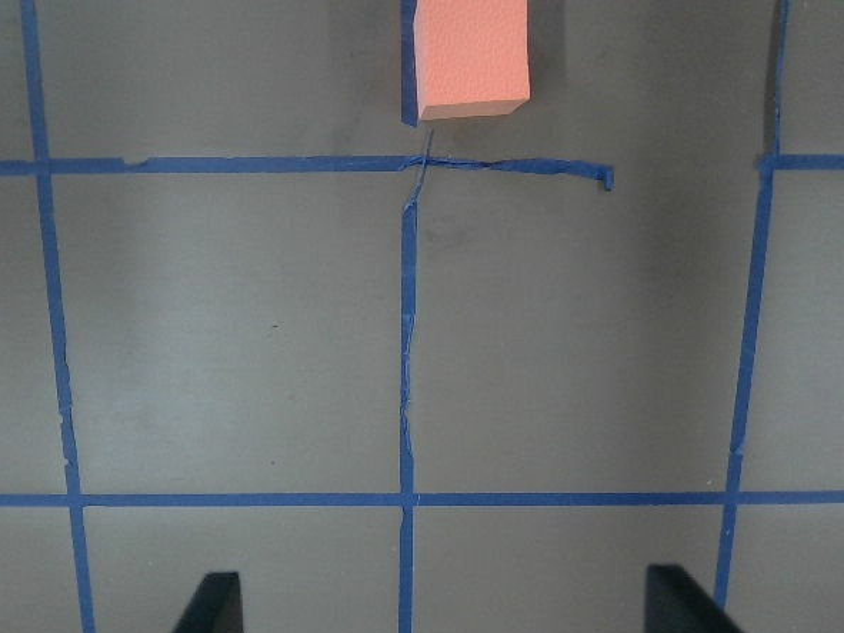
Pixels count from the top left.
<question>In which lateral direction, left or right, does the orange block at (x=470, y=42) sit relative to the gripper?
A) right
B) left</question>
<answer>A) right</answer>
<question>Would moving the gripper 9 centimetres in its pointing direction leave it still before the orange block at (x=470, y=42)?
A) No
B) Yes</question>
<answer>B) Yes</answer>
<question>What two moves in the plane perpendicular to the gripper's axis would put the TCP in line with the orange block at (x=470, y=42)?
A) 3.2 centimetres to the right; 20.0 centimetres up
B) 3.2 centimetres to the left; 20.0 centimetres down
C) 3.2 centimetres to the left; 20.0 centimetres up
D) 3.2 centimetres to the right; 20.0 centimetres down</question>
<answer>A) 3.2 centimetres to the right; 20.0 centimetres up</answer>
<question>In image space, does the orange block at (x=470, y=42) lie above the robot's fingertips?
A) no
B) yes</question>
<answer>B) yes</answer>
